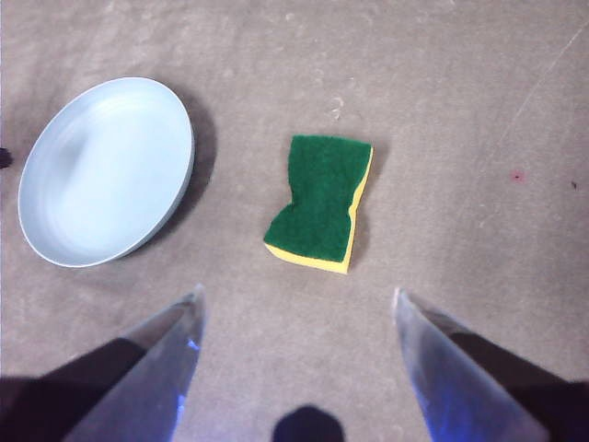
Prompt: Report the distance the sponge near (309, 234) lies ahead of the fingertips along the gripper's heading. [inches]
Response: 6.7 inches.

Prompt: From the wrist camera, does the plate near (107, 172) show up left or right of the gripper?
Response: Left.

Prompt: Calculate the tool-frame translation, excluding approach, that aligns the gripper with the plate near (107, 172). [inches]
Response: Left by 7.8 inches / down by 1.4 inches.

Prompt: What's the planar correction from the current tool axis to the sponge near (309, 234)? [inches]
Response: Right by 0.3 inches / down by 2.0 inches.

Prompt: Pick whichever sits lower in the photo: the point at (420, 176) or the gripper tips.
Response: The gripper tips.

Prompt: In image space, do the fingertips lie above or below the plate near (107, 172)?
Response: Below.

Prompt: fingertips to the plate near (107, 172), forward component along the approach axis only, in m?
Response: 0.298 metres.

